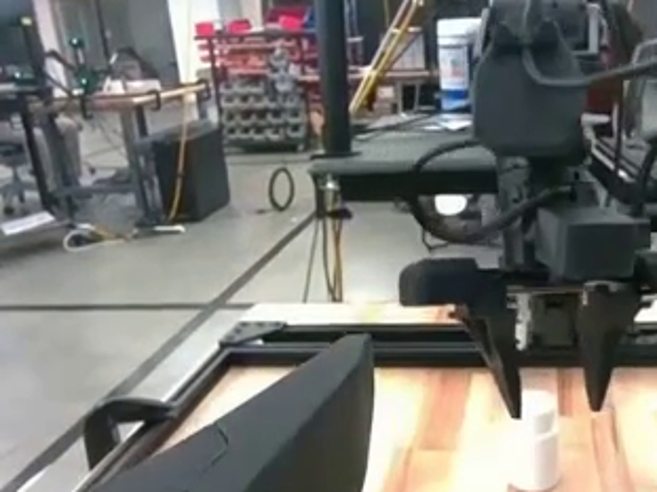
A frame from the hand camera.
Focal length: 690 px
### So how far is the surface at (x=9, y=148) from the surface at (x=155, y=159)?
approx. 0.78 meters

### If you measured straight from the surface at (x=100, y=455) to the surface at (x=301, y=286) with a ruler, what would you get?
approx. 2.55 meters

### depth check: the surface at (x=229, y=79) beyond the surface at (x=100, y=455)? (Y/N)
Y

